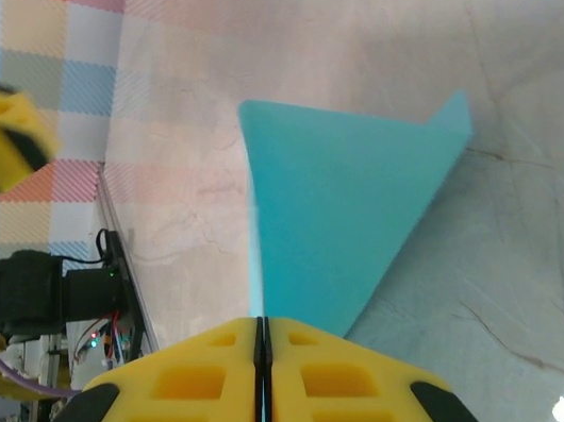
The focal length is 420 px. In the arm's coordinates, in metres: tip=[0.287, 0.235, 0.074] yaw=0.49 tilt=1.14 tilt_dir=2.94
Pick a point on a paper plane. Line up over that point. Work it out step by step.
Paper plane: at (347, 202)
Going straight down, the gripper lands at: (453, 312)
Error right in the image ≈ -0.016 m
Error up in the image ≈ 0.034 m
Image right, in the arm's axes = (cos(yaw), sin(yaw)) = (cos(0.49), sin(0.49)) = (0.882, 0.471)
Image up, in the arm's axes = (-sin(yaw), cos(yaw)) = (-0.471, 0.882)
Move = error right × image right + error up × image up = -0.016 × (0.882, 0.471) + 0.034 × (-0.471, 0.882) = (-0.030, 0.022) m
Goal = tip + move = (0.287, 0.235) + (-0.030, 0.022) = (0.257, 0.257) m
Length of the move = √((-0.030)² + 0.022²) = 0.037 m
Already lined up (within 0.02 m)? 0.037 ≥ 0.02, so no
